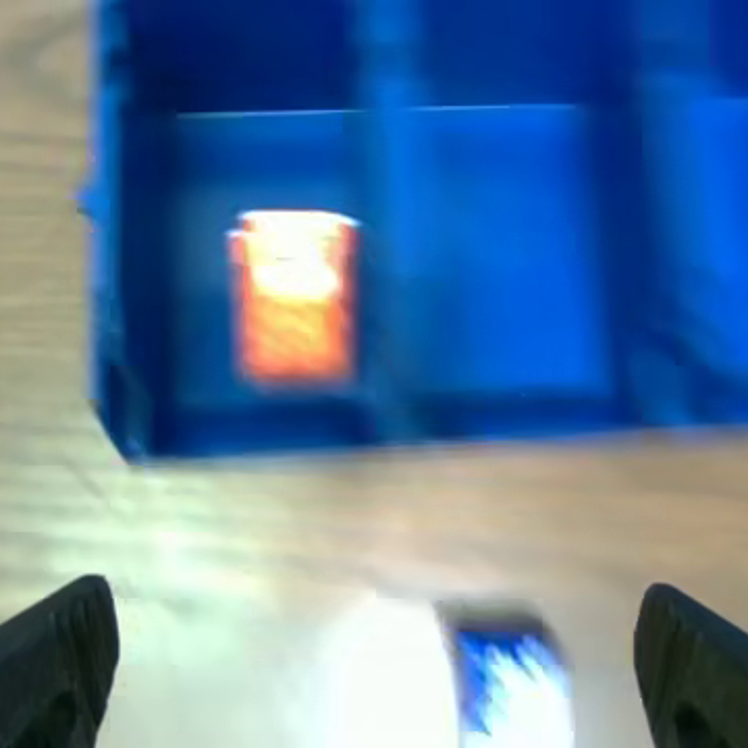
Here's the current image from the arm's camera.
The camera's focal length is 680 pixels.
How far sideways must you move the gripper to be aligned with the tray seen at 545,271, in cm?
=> Right by 6.6cm
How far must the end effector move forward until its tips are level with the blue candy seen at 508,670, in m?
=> 0.110m
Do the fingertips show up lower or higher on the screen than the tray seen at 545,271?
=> Lower
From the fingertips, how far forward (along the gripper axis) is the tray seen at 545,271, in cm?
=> 21.9cm
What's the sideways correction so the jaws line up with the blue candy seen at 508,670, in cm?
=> Right by 4.8cm
